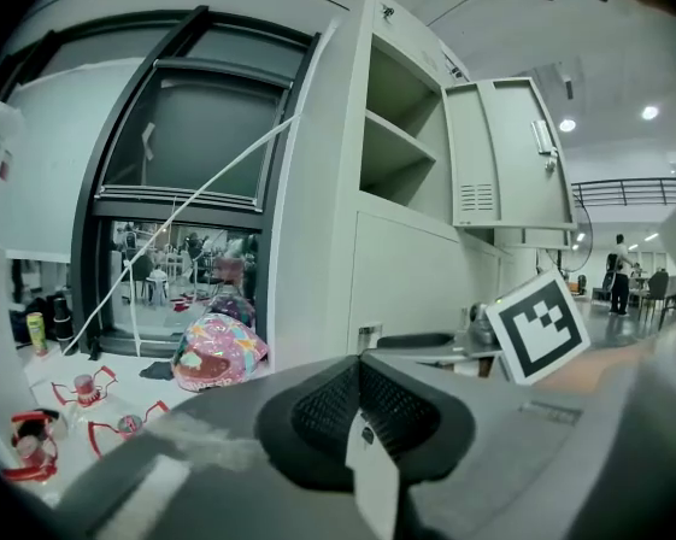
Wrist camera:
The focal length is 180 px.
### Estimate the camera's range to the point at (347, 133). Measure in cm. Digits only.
20.3

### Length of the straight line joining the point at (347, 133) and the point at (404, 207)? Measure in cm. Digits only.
13.3

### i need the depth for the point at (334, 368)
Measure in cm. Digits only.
9.2

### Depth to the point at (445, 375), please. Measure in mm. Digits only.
71

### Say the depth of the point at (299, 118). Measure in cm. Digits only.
55.2

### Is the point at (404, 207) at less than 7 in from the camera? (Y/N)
N

